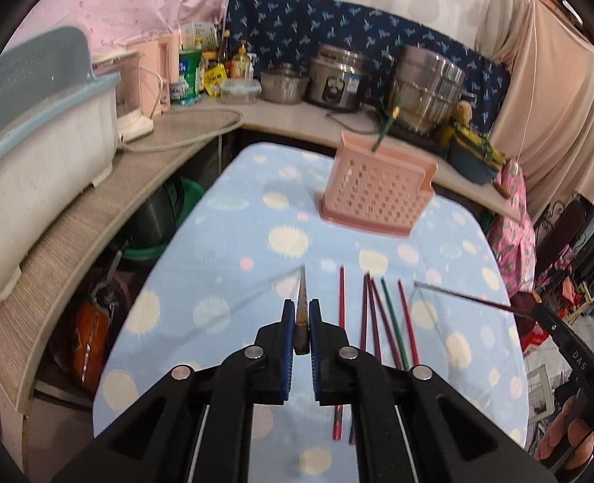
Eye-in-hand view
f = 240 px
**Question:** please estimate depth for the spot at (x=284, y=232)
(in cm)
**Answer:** About 37.7 cm.

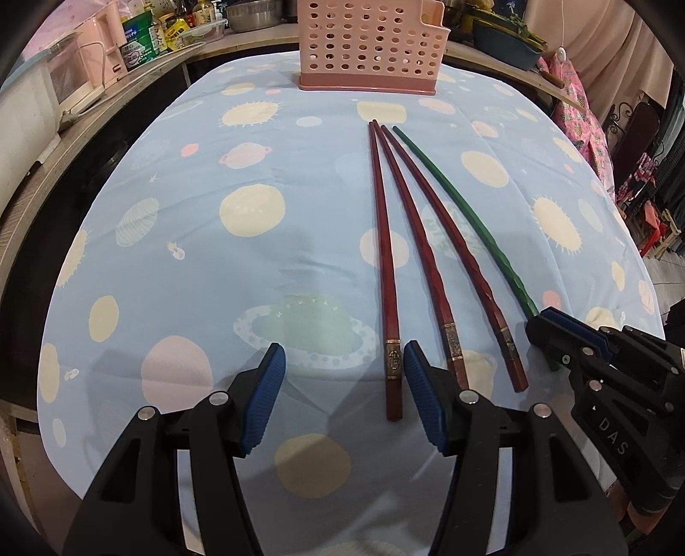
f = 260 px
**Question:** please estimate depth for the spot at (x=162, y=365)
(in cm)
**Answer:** About 11.5 cm.

